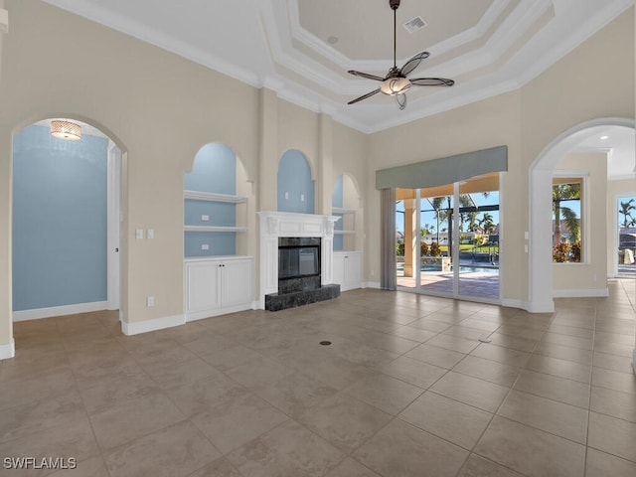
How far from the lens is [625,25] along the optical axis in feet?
11.9

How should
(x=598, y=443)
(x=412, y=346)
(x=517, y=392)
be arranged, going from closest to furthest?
(x=598, y=443)
(x=517, y=392)
(x=412, y=346)

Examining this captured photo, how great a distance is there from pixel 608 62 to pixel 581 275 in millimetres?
4773

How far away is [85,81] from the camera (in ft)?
12.1

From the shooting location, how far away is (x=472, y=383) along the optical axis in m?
2.66

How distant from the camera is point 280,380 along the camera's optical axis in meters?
2.72

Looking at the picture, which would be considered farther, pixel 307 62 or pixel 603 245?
pixel 603 245

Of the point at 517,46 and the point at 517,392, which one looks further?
the point at 517,46

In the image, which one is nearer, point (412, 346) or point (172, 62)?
point (412, 346)

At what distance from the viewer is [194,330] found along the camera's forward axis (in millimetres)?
4180

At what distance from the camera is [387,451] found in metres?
1.81

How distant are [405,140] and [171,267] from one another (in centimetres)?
564

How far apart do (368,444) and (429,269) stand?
292 inches

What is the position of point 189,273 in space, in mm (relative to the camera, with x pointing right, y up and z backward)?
(-1924, -527, -4598)

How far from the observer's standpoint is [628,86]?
3.62m

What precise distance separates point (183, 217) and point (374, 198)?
4.75 m

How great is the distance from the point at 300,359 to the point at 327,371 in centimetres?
40

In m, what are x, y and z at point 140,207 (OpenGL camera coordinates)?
(-2.36, 0.42, -4.09)

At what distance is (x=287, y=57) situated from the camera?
514cm

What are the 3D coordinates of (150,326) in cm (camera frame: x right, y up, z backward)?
(-226, -119, -415)

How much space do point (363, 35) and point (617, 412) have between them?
5330 millimetres

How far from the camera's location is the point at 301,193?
6895 mm

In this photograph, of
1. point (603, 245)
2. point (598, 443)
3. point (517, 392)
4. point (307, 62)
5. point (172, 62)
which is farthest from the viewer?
point (603, 245)
